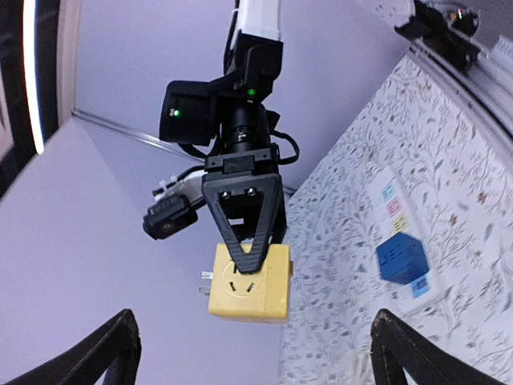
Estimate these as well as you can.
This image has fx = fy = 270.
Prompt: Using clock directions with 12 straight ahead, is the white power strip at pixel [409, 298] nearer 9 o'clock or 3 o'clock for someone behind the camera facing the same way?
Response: 3 o'clock.

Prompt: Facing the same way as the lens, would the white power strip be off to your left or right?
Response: Right.

